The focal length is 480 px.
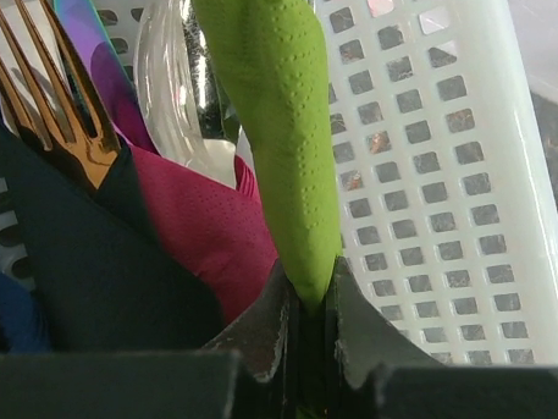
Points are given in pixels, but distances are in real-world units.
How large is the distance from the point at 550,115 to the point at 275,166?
18.03 inches

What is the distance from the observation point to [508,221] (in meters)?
0.146

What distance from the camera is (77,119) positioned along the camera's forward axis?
0.439 ft

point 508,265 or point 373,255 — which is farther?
point 373,255

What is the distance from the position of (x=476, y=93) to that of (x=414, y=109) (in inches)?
0.77

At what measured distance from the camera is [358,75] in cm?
15.5

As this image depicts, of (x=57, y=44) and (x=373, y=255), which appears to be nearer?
(x=57, y=44)

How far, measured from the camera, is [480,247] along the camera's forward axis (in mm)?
153

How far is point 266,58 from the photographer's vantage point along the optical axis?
0.090 metres

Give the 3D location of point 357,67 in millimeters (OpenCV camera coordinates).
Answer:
(26, -46, 154)

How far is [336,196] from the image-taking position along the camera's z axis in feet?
0.351

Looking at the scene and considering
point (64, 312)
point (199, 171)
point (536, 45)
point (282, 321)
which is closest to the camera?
point (282, 321)

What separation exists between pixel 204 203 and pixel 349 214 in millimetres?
53

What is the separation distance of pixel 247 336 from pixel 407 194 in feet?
0.302

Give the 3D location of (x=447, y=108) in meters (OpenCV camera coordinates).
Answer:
(0.052, -0.031, 0.144)

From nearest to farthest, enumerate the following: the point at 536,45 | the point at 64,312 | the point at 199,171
the point at 64,312
the point at 199,171
the point at 536,45

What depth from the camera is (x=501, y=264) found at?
0.494 feet

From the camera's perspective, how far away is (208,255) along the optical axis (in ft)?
0.492

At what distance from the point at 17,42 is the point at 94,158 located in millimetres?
34

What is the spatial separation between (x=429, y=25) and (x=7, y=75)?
117mm

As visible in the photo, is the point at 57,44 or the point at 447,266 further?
the point at 447,266

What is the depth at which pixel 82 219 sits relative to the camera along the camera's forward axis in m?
0.131

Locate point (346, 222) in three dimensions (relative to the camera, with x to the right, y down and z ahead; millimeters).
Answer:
(25, 5, 174)
